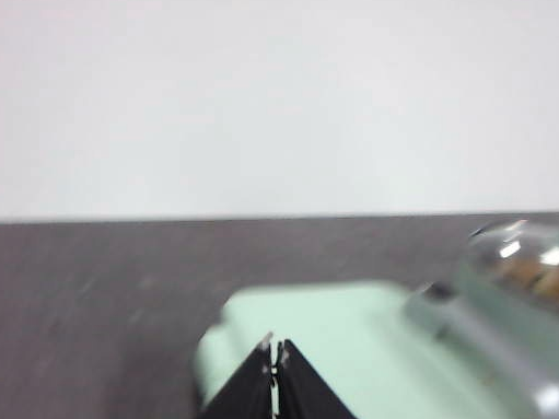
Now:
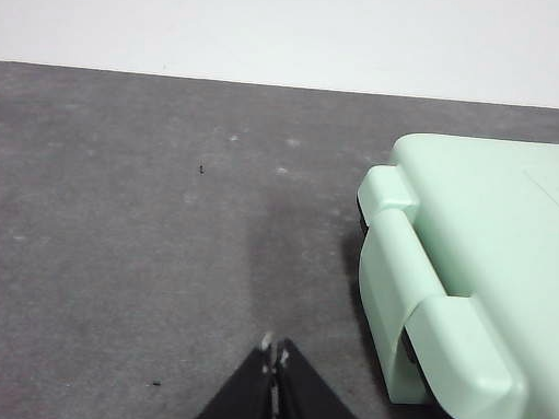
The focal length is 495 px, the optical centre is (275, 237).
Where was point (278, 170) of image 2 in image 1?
[131, 318]
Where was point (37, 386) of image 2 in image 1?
out of view
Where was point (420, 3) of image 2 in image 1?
[249, 145]
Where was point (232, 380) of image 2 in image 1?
on the gripper
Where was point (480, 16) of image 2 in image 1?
[300, 152]
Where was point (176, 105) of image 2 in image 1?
[26, 257]
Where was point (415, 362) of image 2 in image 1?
out of view
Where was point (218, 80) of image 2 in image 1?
[69, 221]
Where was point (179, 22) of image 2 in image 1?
[25, 174]
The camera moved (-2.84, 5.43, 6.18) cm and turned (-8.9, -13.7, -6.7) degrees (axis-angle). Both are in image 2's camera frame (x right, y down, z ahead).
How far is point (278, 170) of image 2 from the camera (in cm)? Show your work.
Same point in image 1: (131, 318)
Lens distortion: small
With the camera's turn undone = (131, 318) rotated by (8.9, 13.7, 6.7) degrees = (250, 229)
Shift in y = 229 - 170 = 59 px
Pixels from centre = 229 - 237 = -8 px
Depth = (focal length * move down - pixels from centre * move ahead) / shift = (495 * 5.43 - (-8) * 6.18) / 59 = (2687.85 - (-49.44)) / 59 = 2737.29 / 59 = 46.4 cm
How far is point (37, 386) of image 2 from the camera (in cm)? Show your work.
Same point in image 1: out of view, so can't triangulate
Depth ≈ 24.3 cm
